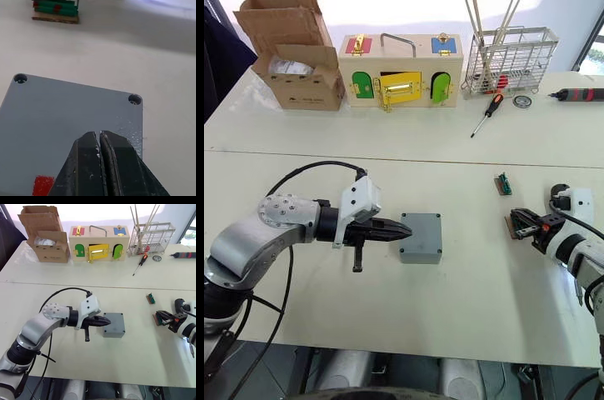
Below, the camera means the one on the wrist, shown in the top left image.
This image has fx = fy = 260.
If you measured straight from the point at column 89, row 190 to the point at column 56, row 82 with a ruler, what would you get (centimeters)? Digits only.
9.4

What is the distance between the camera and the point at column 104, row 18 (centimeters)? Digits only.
30.4

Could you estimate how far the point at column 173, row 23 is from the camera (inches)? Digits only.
12.7

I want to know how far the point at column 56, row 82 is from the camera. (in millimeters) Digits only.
148

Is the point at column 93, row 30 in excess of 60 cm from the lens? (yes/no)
No.

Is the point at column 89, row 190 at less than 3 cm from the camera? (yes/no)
No.

